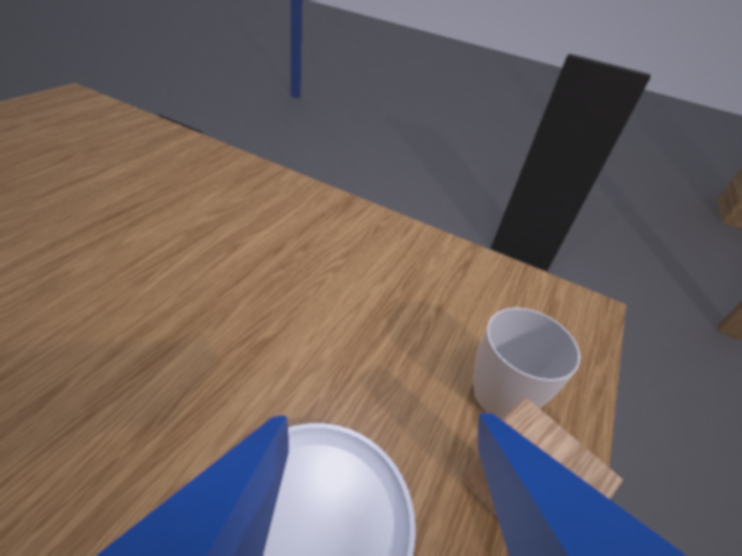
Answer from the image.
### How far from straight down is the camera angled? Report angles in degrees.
about 48°

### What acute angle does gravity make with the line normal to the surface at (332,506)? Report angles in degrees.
about 0°

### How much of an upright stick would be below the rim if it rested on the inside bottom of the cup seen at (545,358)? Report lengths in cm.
about 6.8 cm

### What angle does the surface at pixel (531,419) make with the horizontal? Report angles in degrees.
about 0°

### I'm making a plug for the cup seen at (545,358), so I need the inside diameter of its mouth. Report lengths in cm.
about 6.9 cm

